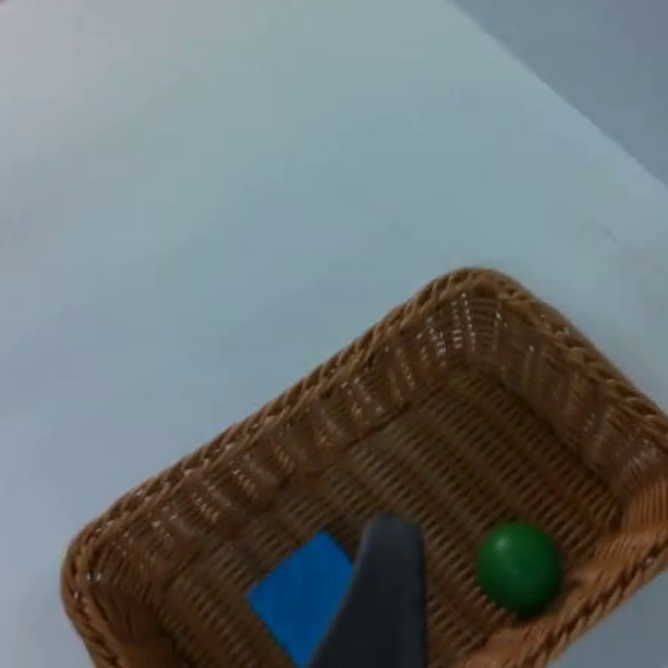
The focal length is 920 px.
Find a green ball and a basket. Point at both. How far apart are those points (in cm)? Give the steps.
Green ball: pixel (521, 566), depth ≈ 46.3 cm
Basket: pixel (264, 422), depth ≈ 49.0 cm
Difference in the image plane ≈ 14.8 cm
Depth difference = 49.0 − 46.3 = 2.7 cm
Distance = √(difference in the image plane² + depth difference²) = √(14.8² + 2.7²) = 15.0 cm
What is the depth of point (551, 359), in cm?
51.1
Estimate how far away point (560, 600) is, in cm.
46.4
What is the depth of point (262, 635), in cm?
48.8
